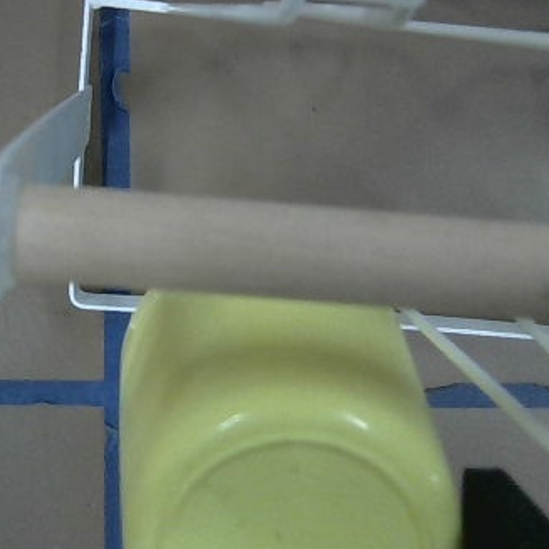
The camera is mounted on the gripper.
**Shift the hand to face the cup at 292,475: how much over and up or down?**
right by 0.9cm, up by 1.9cm

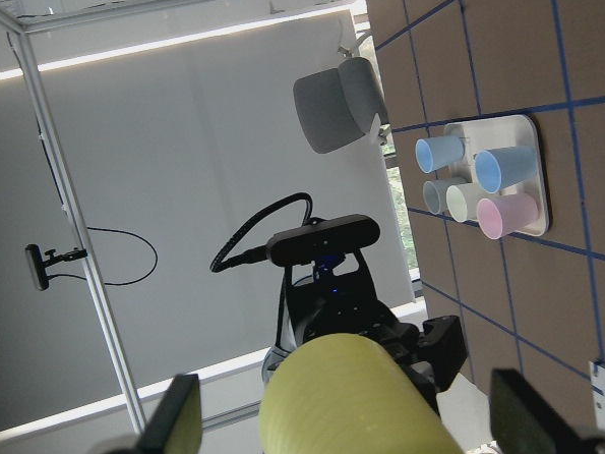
**Shift the hand to face the cup at 345,394: how much over and up or down?**
right by 0.3cm, down by 1.8cm

